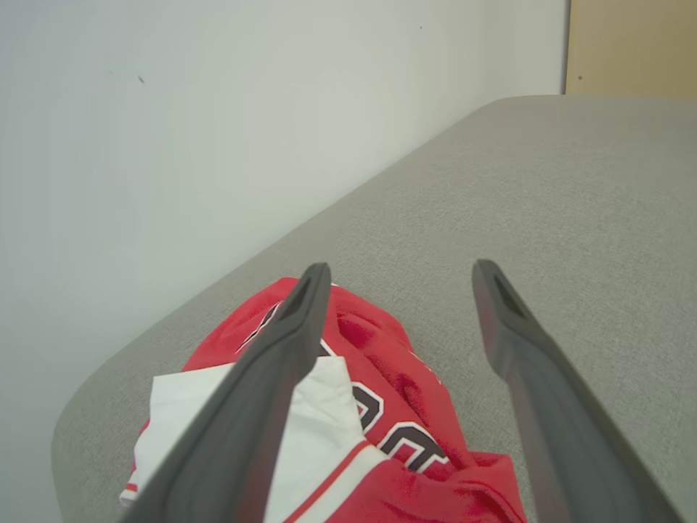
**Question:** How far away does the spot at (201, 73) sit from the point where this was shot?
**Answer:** 17.2 in

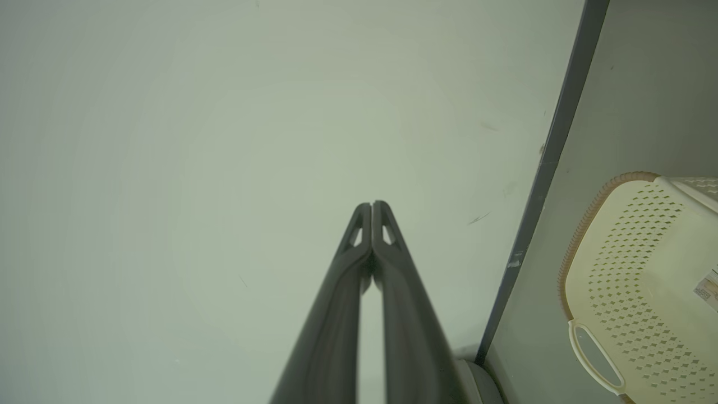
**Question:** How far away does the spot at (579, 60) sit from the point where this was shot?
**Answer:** 19.0 in

